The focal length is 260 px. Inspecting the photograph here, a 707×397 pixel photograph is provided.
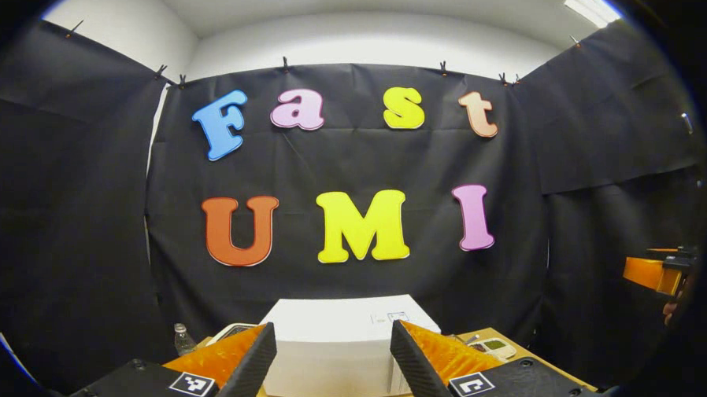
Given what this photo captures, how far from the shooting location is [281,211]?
864 millimetres

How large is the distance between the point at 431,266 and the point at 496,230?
0.326 meters

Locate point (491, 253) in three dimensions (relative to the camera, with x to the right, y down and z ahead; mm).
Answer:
(552, 237, 871)

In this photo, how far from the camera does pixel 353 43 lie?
4.347ft

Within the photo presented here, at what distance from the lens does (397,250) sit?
875mm

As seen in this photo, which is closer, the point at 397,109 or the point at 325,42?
the point at 397,109

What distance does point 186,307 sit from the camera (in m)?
0.731

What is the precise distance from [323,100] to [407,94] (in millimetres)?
364

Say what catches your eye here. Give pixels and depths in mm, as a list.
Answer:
- pale tray (495,349): 546 mm
- small plastic bottle (183,340): 407 mm
- white microwave oven (342,347): 398 mm

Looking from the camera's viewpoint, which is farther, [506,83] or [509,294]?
[506,83]

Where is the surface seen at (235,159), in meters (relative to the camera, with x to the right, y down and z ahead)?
(-0.446, -0.174, 0.878)

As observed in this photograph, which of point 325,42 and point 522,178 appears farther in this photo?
point 325,42

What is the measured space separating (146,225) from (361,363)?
92.6 centimetres

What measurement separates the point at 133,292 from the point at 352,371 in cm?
83.5

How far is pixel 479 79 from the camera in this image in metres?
1.043

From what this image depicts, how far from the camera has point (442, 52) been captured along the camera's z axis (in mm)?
1109

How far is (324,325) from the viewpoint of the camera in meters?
0.477

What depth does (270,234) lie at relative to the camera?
33.07 inches
